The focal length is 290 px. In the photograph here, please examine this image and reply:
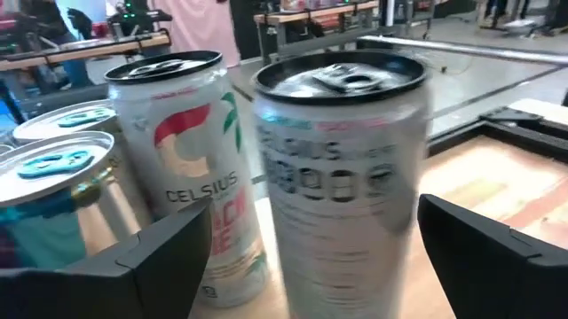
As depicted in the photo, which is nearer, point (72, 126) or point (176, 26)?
point (72, 126)

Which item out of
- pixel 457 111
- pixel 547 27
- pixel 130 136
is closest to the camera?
pixel 130 136

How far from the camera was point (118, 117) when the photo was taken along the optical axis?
13.0cm

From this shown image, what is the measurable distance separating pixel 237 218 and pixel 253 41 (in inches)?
163.61

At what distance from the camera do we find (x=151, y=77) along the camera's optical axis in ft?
0.394

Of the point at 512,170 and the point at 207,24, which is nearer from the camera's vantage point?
the point at 512,170

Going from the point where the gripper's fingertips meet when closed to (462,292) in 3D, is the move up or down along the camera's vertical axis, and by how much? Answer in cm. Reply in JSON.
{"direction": "down", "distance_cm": 1.8}

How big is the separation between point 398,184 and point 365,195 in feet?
0.036

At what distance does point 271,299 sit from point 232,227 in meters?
0.068

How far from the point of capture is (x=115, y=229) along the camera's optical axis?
0.110m

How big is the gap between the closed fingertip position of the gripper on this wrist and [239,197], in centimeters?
6.1

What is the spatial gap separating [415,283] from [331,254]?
13.5 centimetres

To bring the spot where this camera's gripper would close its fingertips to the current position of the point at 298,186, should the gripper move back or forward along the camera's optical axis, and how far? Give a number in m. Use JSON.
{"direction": "back", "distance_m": 0.023}

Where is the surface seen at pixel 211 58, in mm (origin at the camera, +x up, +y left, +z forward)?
(52, 37, 144)

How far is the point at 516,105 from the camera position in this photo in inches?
19.32

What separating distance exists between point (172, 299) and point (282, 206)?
0.041 m

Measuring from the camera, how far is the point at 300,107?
7.5cm

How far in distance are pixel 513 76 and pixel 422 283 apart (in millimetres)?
3702

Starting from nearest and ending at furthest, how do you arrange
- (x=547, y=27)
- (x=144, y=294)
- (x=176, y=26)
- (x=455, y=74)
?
(x=144, y=294) → (x=455, y=74) → (x=176, y=26) → (x=547, y=27)

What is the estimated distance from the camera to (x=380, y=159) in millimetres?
79

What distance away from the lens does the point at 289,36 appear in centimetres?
315.1

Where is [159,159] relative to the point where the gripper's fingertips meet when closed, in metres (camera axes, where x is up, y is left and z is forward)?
(0.020, 0.067, 0.020)

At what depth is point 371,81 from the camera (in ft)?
0.271

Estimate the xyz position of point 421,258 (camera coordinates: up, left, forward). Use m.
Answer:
(-0.072, -0.100, 0.212)

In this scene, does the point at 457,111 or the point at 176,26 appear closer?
the point at 457,111

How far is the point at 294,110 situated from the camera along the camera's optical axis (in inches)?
3.01

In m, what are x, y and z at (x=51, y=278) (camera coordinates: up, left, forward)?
(-0.017, 0.033, 0.040)
